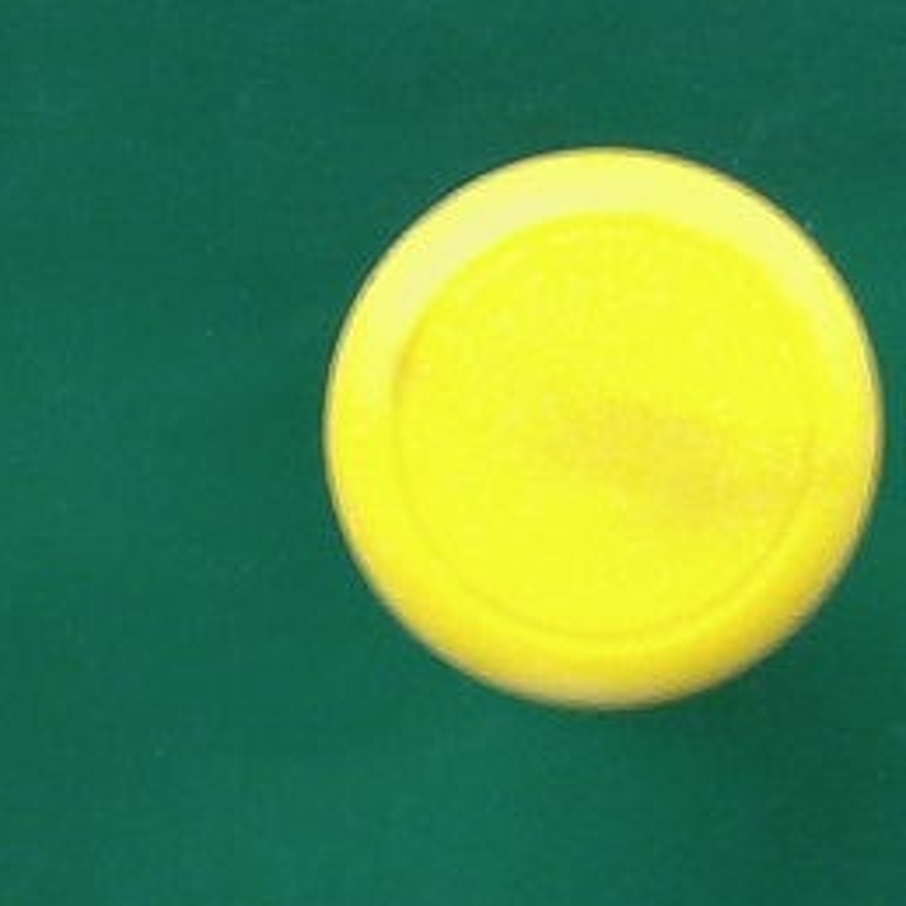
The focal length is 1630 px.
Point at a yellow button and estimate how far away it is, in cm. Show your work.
Pixel: (606, 400)
Edges: (327, 428), (879, 428)
Size in pixels = 879 − 327 = 552 px
Physical size ≈ 4.8 cm
Depth = focal length × physical size ÷ size in pixels = 1630 × 4.8 ÷ 552 = 14.2 cm
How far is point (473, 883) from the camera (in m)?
0.187
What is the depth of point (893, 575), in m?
0.181
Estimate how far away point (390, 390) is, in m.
0.139
